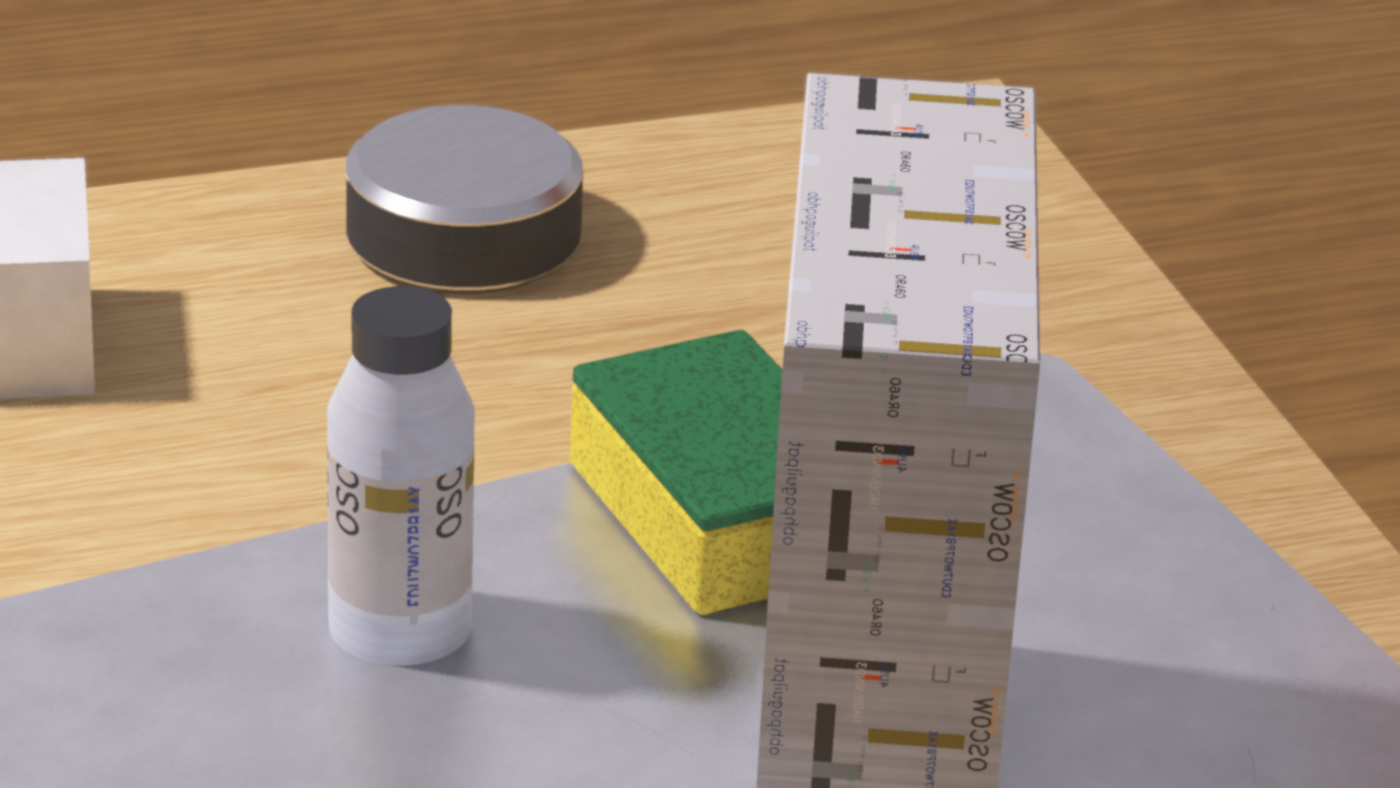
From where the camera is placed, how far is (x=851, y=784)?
1.116m

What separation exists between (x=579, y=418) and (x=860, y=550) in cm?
27.3

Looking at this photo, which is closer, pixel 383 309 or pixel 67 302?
pixel 383 309

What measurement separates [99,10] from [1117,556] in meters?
2.339

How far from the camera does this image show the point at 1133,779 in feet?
3.993

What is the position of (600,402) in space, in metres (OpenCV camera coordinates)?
(-0.032, 0.003, 1.314)

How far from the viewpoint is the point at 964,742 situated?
1106 millimetres

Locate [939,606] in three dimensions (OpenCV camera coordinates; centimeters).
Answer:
(6.4, 5.6, 108.3)

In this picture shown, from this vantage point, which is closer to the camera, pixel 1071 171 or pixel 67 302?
pixel 67 302

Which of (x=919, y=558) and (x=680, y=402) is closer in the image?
(x=919, y=558)

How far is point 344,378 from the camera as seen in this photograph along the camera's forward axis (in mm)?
1218

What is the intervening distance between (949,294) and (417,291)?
213 mm

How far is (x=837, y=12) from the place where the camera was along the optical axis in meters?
3.589

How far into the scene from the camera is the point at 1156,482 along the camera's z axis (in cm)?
135.7

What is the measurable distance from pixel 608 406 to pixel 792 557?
0.242 metres

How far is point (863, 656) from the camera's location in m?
1.093

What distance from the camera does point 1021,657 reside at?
49.93 inches
